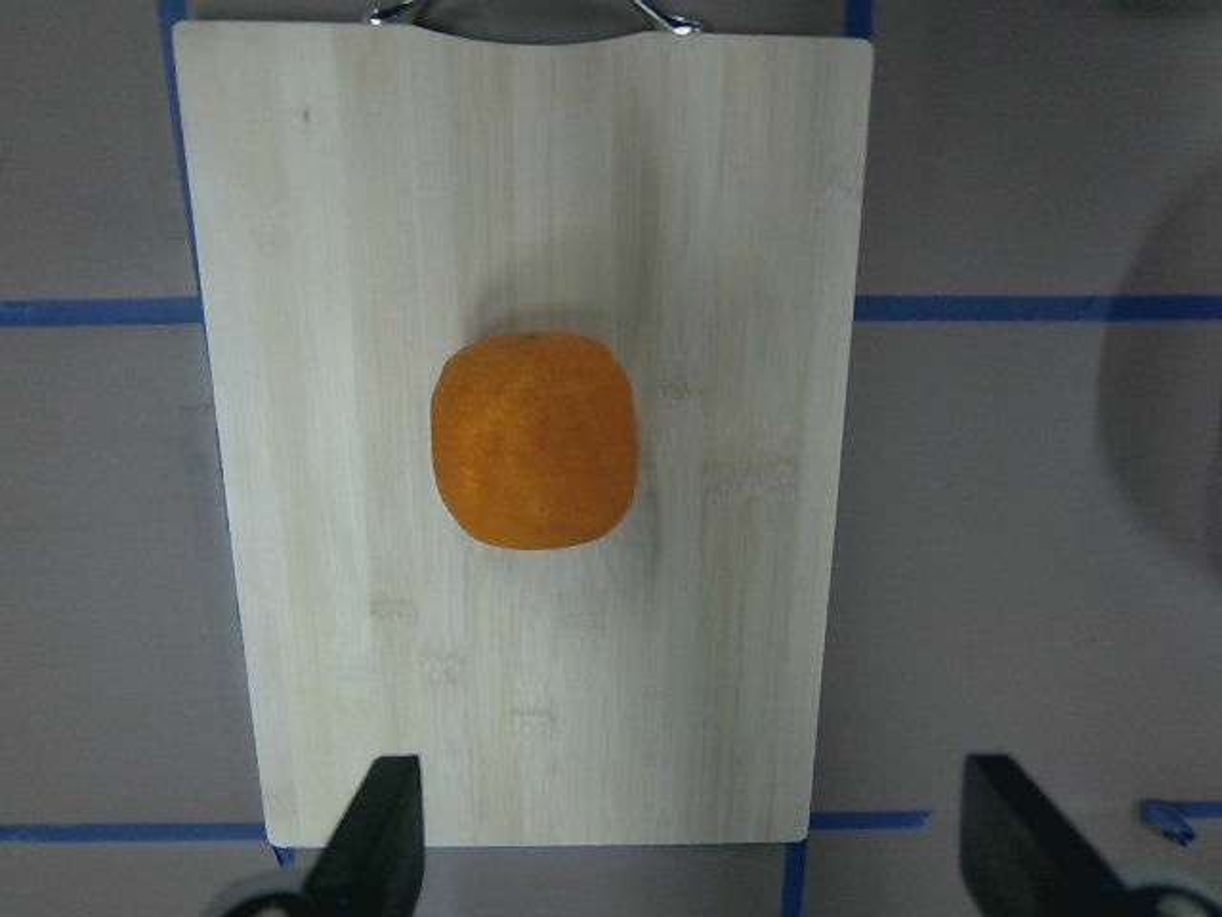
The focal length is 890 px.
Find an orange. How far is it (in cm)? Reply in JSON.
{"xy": [531, 409], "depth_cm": 27.2}
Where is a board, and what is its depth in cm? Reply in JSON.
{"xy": [413, 191], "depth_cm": 31.7}
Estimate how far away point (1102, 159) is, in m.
0.334
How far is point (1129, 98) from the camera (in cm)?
32.8
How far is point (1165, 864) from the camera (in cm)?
43.2
